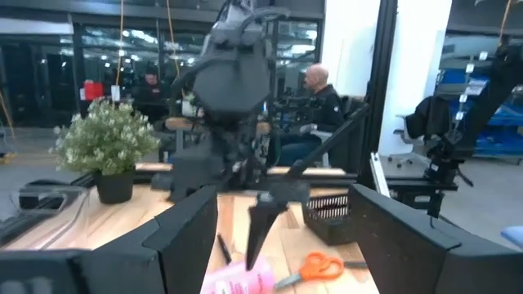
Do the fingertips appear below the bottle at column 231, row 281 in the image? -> No.
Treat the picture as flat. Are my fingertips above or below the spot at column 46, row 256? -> In the picture, the fingertips are above the spot at column 46, row 256.
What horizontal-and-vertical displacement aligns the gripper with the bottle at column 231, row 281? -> Needs 5 cm left and 19 cm down to point at the bottle at column 231, row 281.
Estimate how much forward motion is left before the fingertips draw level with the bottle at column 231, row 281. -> Roughly 14 cm ahead of the tips.
